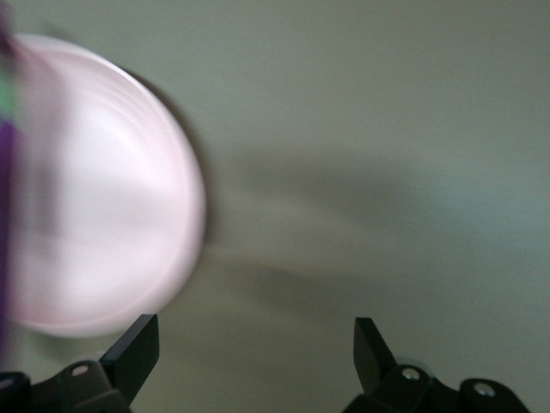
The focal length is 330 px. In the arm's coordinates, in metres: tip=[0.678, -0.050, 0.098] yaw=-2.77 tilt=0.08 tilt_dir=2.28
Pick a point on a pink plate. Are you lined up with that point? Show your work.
Pink plate: at (109, 208)
Going straight down, the gripper lands at: (261, 270)
Offset right in the picture ≈ -0.108 m
Offset up in the picture ≈ 0.053 m
Picture right, in the arm's axes = (cos(yaw), sin(yaw)) = (cos(-2.77), sin(-2.77)) = (-0.932, -0.363)
Picture up, in the arm's axes = (-sin(yaw), cos(yaw)) = (0.363, -0.932)
Move = offset right × picture right + offset up × picture up = -0.108 × (-0.932, -0.363) + 0.053 × (0.363, -0.932) = (0.120, -0.010) m
Goal = tip + move = (0.678, -0.050) + (0.120, -0.010) = (0.798, -0.060) m
Distance to move = √(0.120² + (-0.010)²) = 0.120 m
Lined up (within 0.02 m)? 0.120 ≥ 0.02, so no
